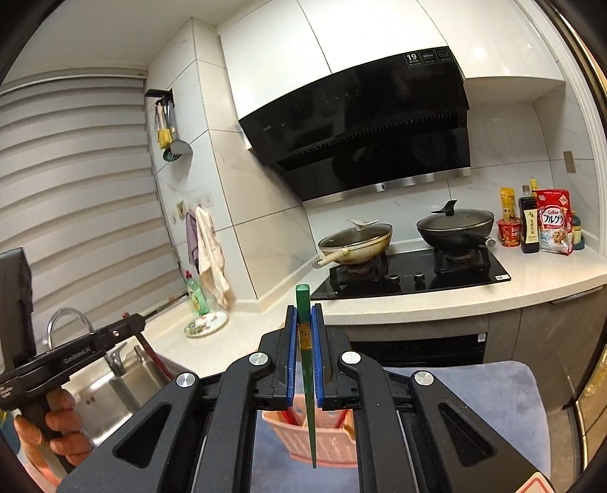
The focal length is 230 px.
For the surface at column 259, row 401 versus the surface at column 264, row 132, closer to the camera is the surface at column 259, row 401.
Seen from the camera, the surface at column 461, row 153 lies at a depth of 30.5 in.
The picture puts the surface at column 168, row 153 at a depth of 30.9 in.
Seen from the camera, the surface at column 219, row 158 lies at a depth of 31.5 in.
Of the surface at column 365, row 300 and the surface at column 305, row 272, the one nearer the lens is the surface at column 365, row 300.
